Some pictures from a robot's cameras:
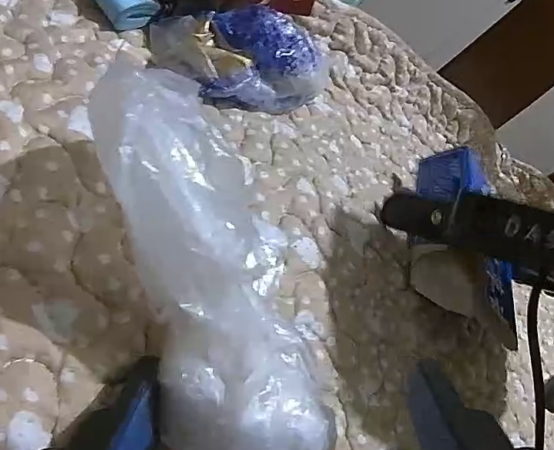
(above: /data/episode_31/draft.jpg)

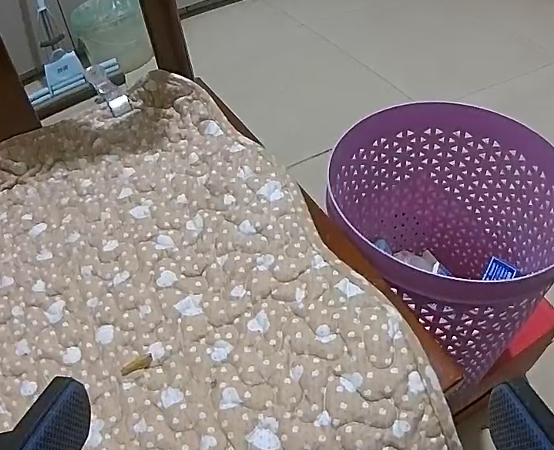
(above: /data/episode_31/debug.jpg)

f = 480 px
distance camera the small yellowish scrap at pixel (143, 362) roughly 0.25m
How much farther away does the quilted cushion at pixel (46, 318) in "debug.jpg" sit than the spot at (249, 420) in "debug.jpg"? roughly 0.07m
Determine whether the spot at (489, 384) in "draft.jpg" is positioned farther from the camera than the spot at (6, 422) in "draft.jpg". yes
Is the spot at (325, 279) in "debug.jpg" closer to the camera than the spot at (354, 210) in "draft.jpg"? no
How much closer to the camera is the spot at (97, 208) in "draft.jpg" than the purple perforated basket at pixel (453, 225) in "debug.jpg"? 0.35m
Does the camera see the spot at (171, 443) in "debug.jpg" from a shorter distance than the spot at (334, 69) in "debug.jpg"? yes
